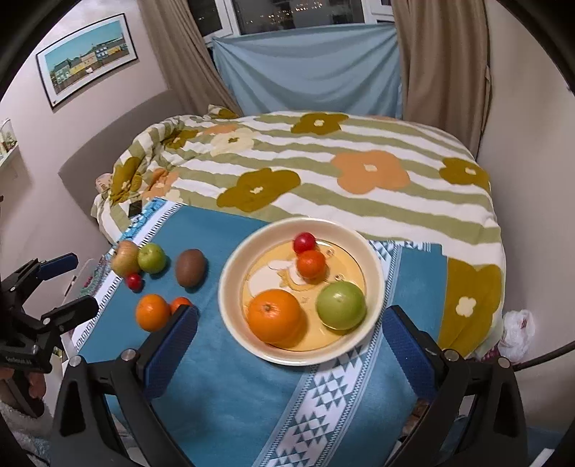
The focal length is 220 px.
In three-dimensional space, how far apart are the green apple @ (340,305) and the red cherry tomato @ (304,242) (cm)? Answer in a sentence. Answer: The red cherry tomato @ (304,242) lies at a distance from the green apple @ (340,305) of about 11.2 centimetres.
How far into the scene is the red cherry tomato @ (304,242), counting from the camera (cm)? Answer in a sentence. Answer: The red cherry tomato @ (304,242) sits 29.5 centimetres from the camera.
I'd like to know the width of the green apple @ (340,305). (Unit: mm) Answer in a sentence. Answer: The green apple @ (340,305) has a width of 50 millimetres.
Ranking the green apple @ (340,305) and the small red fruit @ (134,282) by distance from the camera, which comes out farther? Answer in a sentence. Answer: Of the green apple @ (340,305) and the small red fruit @ (134,282), the one farther from the camera is the small red fruit.
